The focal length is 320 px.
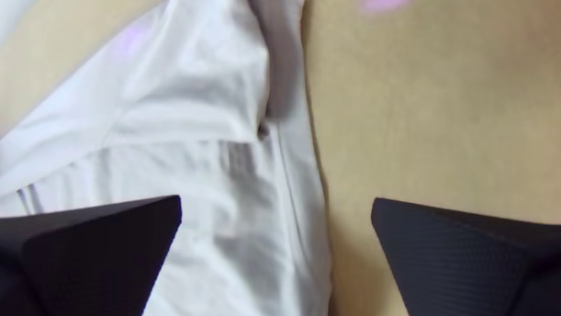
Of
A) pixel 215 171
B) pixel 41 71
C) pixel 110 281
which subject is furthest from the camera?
pixel 41 71

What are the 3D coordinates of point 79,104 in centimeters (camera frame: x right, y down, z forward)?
(-20.7, -5.0, 27.5)

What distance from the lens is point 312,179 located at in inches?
7.38

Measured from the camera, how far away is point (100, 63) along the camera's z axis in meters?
0.263

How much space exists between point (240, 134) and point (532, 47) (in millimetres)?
195

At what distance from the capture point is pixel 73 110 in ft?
0.914

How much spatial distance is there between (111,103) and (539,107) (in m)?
0.327

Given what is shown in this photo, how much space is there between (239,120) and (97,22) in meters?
0.213

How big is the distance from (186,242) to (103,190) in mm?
105

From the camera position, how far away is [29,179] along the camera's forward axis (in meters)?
0.322

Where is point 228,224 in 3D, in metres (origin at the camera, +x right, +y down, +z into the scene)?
(-0.035, 0.045, 0.208)

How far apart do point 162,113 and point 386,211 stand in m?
0.187

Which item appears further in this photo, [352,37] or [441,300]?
[352,37]

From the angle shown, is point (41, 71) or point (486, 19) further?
point (41, 71)

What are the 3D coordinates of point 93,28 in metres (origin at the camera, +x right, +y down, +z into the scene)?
(-0.200, -0.133, 0.271)

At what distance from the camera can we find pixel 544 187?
13.5 cm

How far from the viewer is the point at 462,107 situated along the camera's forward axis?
0.155 m

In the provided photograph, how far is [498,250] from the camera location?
5.0 cm

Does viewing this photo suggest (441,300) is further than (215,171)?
No

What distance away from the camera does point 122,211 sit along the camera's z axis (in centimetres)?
7.1

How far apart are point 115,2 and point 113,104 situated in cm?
11.0

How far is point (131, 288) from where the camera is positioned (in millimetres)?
74

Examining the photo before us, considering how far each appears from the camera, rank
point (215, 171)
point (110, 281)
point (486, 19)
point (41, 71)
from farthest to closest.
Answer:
point (41, 71), point (215, 171), point (486, 19), point (110, 281)
